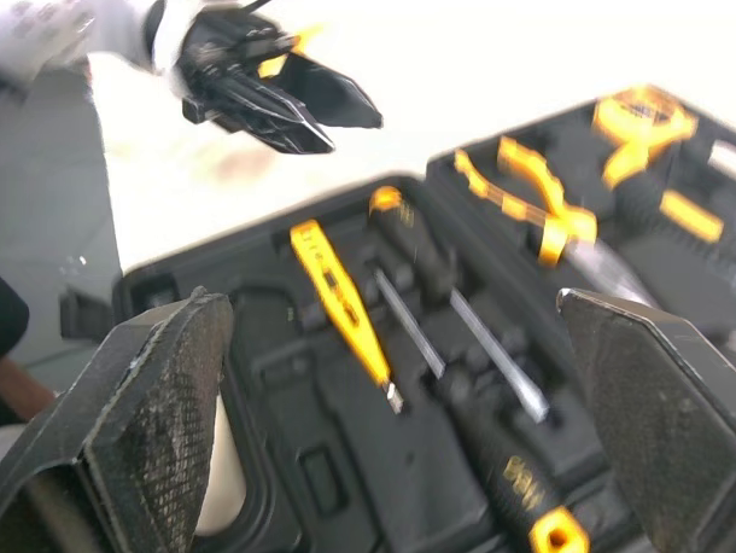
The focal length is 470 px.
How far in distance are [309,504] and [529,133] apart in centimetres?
26.1

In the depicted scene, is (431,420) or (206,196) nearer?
(431,420)

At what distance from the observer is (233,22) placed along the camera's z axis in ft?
0.839

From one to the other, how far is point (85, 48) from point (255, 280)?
0.176 meters

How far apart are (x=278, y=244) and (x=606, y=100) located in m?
0.245

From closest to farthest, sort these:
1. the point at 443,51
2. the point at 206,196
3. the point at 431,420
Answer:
the point at 431,420
the point at 206,196
the point at 443,51

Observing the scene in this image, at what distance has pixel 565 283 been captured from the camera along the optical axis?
0.238 m

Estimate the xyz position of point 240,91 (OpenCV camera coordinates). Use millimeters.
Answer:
(-69, -100, 251)

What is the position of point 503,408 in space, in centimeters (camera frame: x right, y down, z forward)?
(5.8, 5.7, 20.3)

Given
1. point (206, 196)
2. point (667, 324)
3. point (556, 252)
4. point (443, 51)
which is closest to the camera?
point (667, 324)

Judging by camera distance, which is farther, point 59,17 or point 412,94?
point 412,94

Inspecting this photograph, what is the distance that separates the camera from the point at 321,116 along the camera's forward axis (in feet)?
0.959

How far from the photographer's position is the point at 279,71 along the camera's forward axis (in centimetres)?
27.5

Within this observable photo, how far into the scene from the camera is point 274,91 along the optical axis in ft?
0.825

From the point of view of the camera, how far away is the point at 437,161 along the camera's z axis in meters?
0.300

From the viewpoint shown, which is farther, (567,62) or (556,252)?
(567,62)

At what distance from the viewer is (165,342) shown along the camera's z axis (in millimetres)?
69

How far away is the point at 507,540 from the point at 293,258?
0.173m

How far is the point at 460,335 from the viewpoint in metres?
0.228

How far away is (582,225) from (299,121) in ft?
0.529

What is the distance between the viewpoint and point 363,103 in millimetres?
280

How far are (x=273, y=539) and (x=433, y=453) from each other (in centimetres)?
7.0

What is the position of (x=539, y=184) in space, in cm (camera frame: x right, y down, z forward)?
(10.2, -5.5, 27.9)
